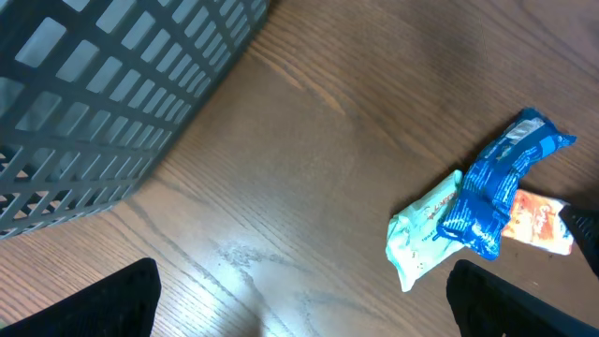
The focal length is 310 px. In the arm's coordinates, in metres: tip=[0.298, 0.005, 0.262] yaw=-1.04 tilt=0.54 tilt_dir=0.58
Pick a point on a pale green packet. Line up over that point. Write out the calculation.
Pale green packet: pixel (416, 249)
Spot straight below the gripper: (306, 216)
Error right in the image ≈ 0.118 m
Error up in the image ≈ -0.031 m
Image right, in the arm's axes = (cos(yaw), sin(yaw)) = (cos(-1.04), sin(-1.04)) = (0.506, -0.862)
Image up, in the arm's axes = (-sin(yaw), cos(yaw)) = (0.862, 0.506)
Move = error right × image right + error up × image up = 0.118 × (0.506, -0.862) + (-0.031) × (0.862, 0.506) = (0.033, -0.117) m
New position = tip + move = (0.298, 0.005) + (0.033, -0.117) = (0.331, -0.112) m
Length of the move = √(0.033² + (-0.117)²) = 0.122 m
Lined up to begin with (within 0.02 m)? 0.122 ≥ 0.02, so no
